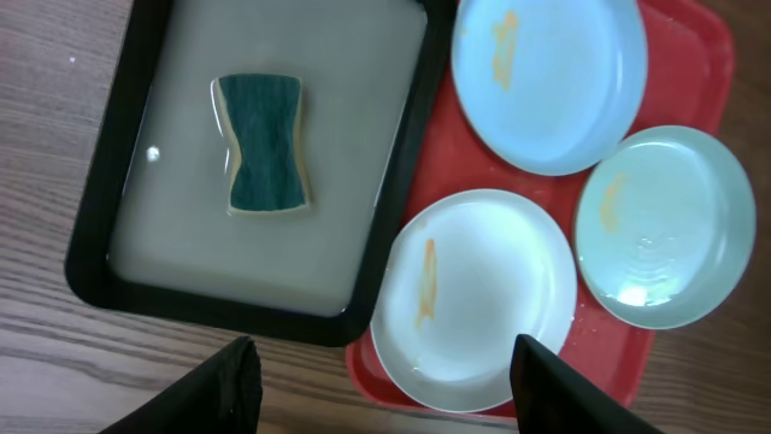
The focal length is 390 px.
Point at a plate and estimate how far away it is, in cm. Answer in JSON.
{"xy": [477, 288], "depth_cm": 33.5}
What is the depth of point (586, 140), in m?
0.343
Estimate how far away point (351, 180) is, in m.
0.297
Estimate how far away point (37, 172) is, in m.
0.245
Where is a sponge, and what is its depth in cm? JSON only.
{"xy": [260, 97], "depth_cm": 24.7}
